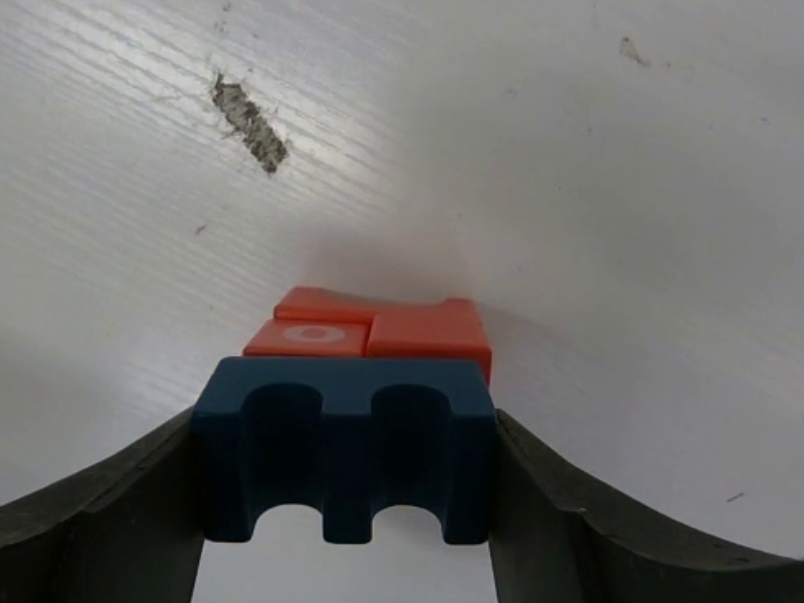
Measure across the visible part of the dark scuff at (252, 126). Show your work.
True size ≈ 3.1 cm
Edges: (214, 80), (281, 162)
Apparent size = √((281 - 214)² + (162 - 80)²) = 106 px
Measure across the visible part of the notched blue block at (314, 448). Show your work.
True size ≈ 5.8 cm
Edges: (196, 447), (492, 452)
Apparent size = √((492 - 196)² + (452 - 447)²) = 296 px
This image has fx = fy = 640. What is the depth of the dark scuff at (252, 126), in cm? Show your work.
Depth = focal length × true size / apparent size = 640 × 3.1 / 106 = 18.7 cm
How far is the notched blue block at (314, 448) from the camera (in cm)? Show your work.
Depth = focal length × true size / apparent size = 640 × 5.8 / 296 = 12.5 cm
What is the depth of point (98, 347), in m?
0.22
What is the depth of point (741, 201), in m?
0.19
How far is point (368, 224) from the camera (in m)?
0.20
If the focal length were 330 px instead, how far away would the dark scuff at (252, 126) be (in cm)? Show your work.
Depth = focal length × true size / apparent size = 330 × 3.1 / 106 = 9.7 cm
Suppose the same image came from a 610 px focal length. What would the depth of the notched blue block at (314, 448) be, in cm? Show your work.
Depth = focal length × true size / apparent size = 610 × 5.8 / 296 = 12.0 cm
